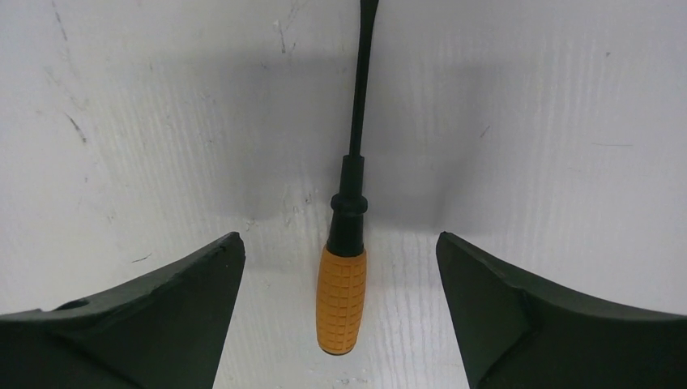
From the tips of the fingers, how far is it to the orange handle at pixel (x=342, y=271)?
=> I'd put it at 1.4 centimeters.
